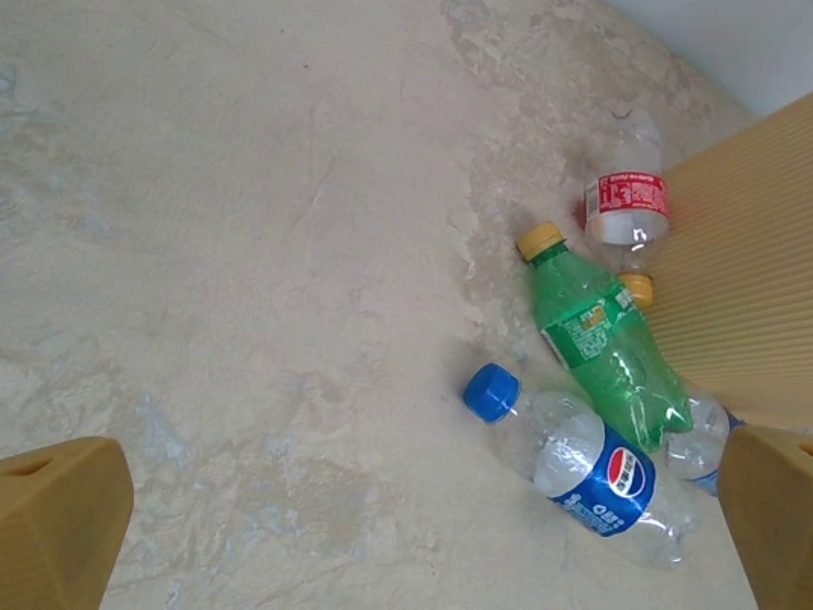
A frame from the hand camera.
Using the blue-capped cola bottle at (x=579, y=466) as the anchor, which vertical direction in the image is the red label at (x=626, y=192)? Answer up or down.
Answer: Up.
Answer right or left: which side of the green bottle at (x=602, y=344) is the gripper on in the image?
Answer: Left.
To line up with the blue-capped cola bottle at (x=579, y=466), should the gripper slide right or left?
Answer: Right.
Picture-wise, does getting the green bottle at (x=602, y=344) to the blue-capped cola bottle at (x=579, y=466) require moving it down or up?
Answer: Down.
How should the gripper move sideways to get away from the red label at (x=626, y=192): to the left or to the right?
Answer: Left.
